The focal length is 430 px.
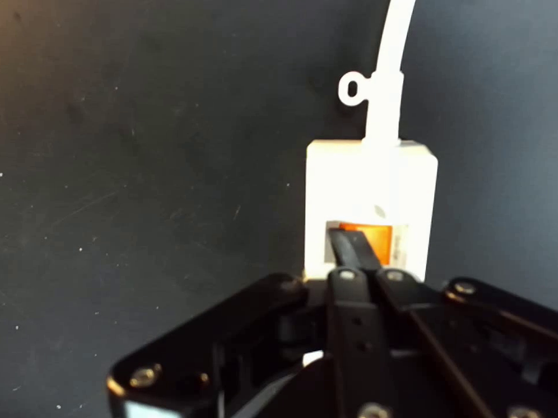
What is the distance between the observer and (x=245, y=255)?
225mm

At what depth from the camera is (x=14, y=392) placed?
272mm

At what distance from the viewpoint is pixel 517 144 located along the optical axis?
193mm

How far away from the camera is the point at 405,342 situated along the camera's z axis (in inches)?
4.25

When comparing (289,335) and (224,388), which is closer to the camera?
(224,388)

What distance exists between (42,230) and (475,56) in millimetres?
233

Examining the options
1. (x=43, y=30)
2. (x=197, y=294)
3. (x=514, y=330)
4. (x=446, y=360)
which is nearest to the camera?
(x=446, y=360)

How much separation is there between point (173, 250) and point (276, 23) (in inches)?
4.92

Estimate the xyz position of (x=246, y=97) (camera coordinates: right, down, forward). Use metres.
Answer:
(-0.015, -0.052, 0.200)

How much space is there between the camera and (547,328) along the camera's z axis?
104 millimetres

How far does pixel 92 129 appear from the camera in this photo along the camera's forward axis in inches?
8.35

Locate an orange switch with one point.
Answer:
(381, 241)

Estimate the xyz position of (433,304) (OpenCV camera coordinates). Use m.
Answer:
(0.039, 0.024, 0.107)

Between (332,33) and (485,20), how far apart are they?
6.3cm

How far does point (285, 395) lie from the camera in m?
0.084

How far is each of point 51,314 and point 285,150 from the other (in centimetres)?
17.2

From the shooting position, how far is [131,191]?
0.221 metres

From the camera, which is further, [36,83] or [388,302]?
[36,83]
